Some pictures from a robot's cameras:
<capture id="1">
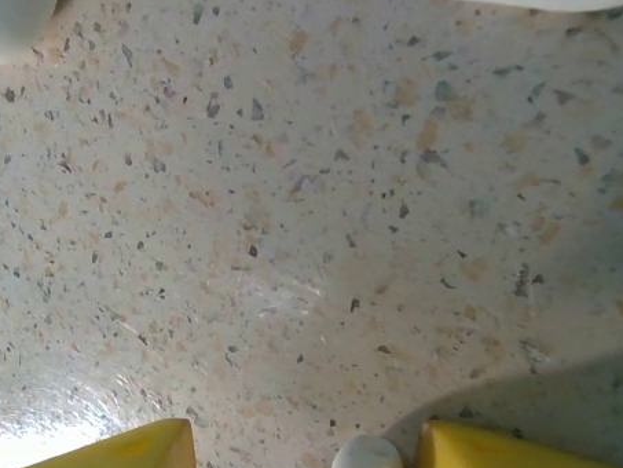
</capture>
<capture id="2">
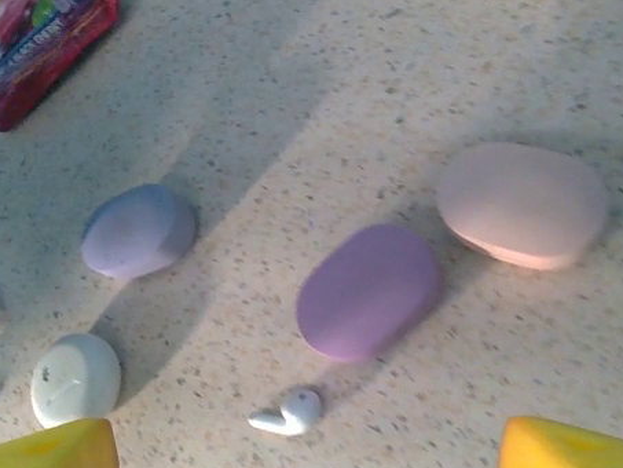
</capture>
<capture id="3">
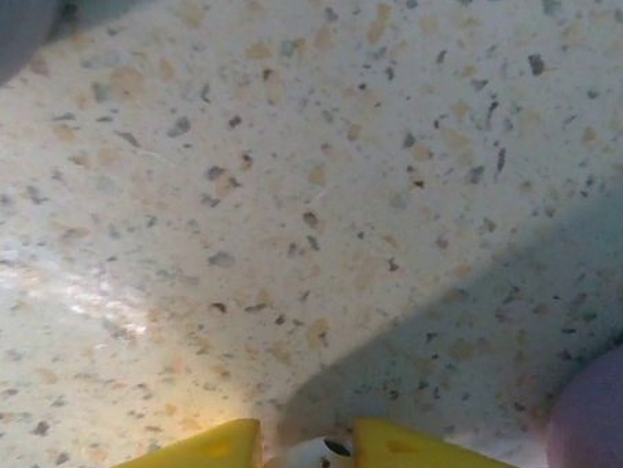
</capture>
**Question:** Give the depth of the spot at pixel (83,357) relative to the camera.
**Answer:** approx. 8.7 cm

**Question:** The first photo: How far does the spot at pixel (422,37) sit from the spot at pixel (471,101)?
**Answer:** approx. 1.2 cm

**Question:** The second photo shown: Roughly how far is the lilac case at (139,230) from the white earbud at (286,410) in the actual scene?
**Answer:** approx. 11.2 cm

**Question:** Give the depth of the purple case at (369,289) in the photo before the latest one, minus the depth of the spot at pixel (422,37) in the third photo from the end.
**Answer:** 12.6 cm

